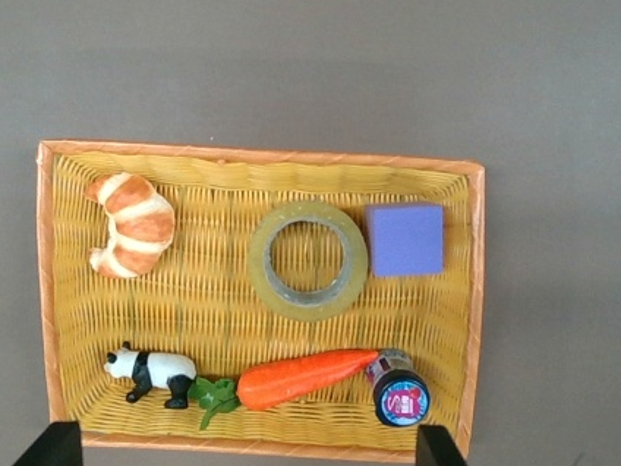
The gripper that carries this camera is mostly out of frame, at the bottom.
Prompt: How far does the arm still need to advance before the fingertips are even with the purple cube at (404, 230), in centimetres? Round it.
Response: roughly 34 cm

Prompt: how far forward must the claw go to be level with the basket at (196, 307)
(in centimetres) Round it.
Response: roughly 40 cm

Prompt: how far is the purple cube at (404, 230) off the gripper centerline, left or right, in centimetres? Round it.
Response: 12 cm to the right

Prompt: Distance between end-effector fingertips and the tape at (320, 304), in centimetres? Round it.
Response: roughly 36 cm

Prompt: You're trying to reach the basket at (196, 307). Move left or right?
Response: left

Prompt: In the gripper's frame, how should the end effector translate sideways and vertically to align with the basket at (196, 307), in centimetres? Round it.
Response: 8 cm to the left, 4 cm down

